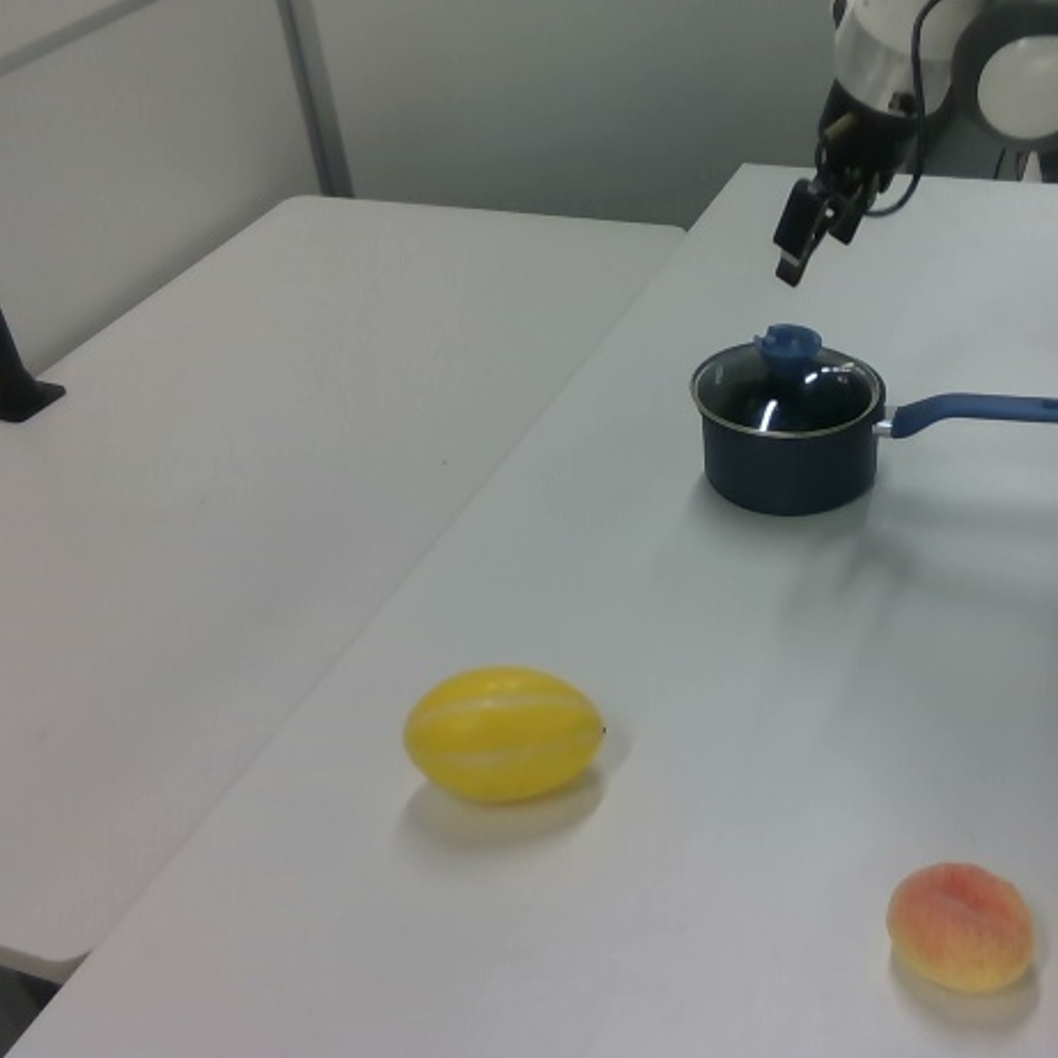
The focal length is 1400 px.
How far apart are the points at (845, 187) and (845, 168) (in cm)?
2.3
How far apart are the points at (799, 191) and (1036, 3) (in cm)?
24.2
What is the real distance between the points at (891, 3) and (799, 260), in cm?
22.3
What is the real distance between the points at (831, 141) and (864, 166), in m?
0.031
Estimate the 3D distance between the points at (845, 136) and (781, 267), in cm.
12.6
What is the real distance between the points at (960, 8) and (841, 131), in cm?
13.2
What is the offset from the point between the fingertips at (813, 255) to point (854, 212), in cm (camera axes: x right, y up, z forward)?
3.5, 3.7, 0.0
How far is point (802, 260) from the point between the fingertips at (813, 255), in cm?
5.3
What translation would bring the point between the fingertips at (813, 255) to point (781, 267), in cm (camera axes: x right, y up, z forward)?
-3.1, -1.8, -4.1
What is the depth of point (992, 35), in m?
0.880
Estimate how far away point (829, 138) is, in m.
1.064
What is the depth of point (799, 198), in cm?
106.9
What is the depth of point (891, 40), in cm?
97.8
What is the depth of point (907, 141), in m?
1.056
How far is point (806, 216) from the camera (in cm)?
107.4
